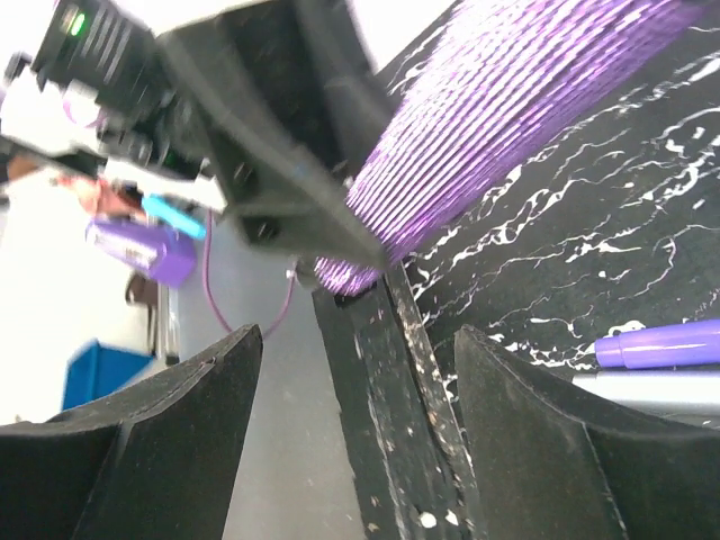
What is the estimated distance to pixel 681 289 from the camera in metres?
0.369

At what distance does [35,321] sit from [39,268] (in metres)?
0.276

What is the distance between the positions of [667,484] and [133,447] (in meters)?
0.071

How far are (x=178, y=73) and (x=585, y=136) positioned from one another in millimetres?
428

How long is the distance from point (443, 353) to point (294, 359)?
0.252 meters

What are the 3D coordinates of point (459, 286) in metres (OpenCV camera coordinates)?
(0.114, 0.014, 0.511)

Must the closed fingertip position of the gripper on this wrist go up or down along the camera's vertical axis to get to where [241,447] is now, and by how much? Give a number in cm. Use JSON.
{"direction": "down", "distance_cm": 2.9}

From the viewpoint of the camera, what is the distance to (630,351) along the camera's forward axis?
1.169 feet

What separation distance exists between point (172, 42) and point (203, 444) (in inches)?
5.90

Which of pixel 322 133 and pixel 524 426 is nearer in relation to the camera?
pixel 524 426

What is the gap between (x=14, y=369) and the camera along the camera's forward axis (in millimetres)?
1980

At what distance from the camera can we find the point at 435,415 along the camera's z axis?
1.612 feet

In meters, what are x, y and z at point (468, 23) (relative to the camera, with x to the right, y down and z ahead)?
(0.028, -0.065, 0.114)

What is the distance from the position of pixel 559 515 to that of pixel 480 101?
3.83 inches

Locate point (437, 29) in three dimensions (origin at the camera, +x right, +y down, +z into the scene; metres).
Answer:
(0.114, -0.365, 0.653)

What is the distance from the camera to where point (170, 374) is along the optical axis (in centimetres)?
9.7

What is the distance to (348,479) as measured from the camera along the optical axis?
0.535 metres

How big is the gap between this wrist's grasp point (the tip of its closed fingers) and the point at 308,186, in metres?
0.062

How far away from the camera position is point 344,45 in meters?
0.197

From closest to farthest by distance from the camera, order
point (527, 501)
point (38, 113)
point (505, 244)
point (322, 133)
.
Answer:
point (527, 501) → point (322, 133) → point (38, 113) → point (505, 244)

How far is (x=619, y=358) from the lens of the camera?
0.363 meters

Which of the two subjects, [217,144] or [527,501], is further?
[217,144]

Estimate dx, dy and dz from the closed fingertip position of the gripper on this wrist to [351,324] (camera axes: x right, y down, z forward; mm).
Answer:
(-11, 48, 453)

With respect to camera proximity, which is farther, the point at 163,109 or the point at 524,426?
the point at 163,109

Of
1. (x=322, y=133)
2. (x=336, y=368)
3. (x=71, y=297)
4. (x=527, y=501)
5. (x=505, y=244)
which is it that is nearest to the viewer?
(x=527, y=501)

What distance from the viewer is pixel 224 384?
109 mm

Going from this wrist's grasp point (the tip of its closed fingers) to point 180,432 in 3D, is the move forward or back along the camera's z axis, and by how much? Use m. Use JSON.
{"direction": "back", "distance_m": 0.067}
